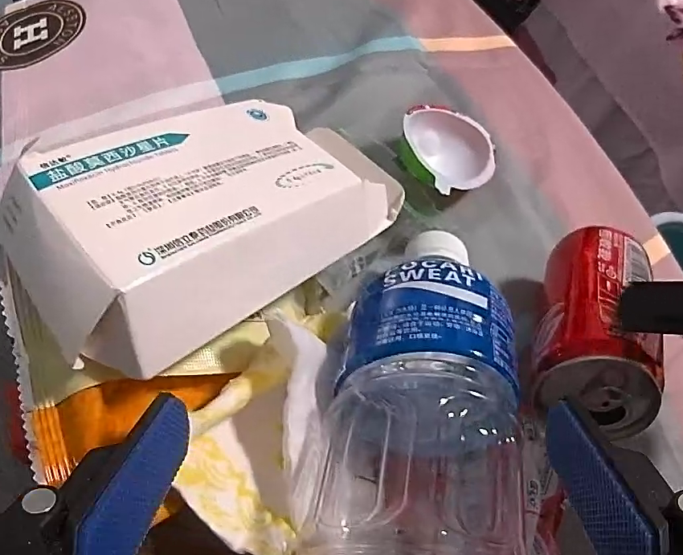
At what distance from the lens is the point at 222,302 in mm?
133

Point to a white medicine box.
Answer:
(194, 222)

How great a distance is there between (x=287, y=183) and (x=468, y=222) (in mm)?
131

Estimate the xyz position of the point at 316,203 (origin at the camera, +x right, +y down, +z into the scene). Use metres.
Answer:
(-0.009, -0.025, 0.164)

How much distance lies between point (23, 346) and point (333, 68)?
0.25m

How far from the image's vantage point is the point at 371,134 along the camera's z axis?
273mm

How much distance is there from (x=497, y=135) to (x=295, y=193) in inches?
7.60

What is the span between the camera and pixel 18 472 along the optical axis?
15.6 cm

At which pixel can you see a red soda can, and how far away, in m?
(599, 336), 0.165 m

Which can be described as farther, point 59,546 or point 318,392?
point 318,392

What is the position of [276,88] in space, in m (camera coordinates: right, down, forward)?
(-0.040, -0.112, 0.279)

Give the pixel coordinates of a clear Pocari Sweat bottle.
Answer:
(427,414)

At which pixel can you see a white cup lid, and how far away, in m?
(447, 147), 0.263 m

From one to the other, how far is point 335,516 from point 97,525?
2.80 inches

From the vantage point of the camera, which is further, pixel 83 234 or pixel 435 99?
pixel 435 99

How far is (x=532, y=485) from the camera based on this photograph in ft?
0.56

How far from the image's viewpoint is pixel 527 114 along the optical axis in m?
0.32

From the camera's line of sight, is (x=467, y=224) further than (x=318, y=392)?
Yes

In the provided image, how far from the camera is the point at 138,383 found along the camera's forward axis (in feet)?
0.41

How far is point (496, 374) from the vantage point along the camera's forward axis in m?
0.14

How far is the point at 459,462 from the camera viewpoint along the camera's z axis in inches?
5.10
